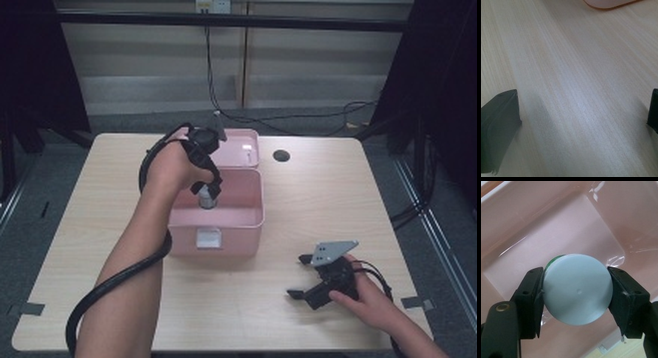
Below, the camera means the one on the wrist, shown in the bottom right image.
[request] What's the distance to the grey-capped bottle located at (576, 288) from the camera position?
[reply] 9.0 centimetres
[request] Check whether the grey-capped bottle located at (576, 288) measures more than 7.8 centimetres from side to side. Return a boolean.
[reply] False
